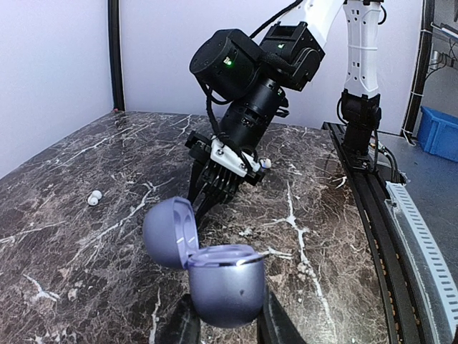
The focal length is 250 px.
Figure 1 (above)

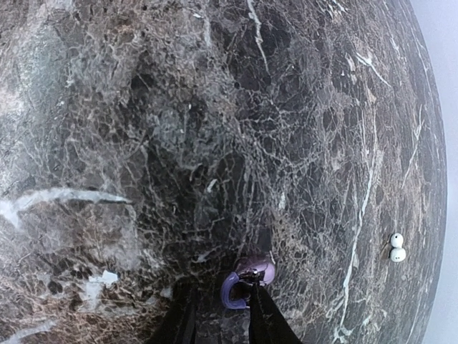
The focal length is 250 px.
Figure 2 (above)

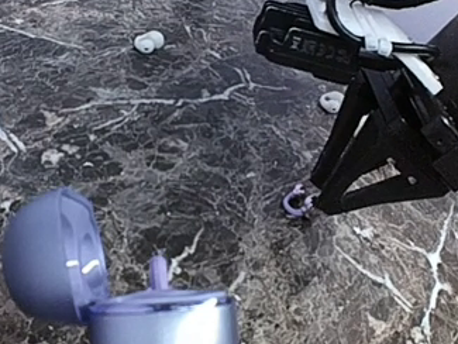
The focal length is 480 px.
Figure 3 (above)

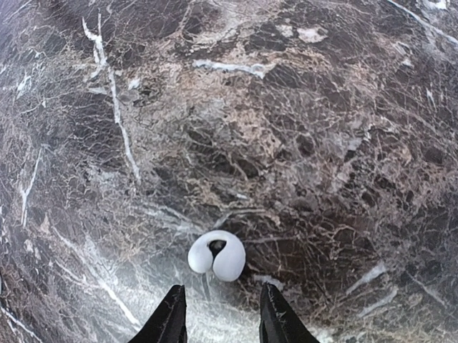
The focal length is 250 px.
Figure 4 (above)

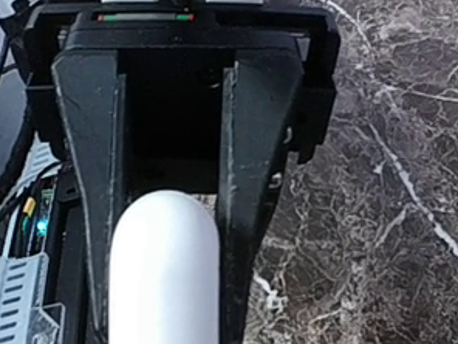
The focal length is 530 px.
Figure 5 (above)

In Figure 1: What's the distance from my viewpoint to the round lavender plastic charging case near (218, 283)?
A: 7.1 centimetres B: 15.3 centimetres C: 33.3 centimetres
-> A
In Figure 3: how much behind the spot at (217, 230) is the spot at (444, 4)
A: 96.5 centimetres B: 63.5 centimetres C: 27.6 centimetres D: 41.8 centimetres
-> D
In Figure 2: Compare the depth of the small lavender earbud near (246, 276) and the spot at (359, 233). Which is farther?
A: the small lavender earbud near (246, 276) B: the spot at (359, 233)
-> B
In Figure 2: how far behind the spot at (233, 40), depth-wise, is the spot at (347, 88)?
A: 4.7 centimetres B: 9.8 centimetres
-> A
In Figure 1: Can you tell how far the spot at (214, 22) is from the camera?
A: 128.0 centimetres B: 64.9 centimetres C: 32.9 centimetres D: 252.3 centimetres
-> B
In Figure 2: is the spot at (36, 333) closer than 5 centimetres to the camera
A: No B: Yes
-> A
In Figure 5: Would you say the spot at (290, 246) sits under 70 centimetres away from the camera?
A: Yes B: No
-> A
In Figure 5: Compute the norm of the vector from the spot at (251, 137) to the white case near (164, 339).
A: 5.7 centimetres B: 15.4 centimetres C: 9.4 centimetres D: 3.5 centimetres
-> A
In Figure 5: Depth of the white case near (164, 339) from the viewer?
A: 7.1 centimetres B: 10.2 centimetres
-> B
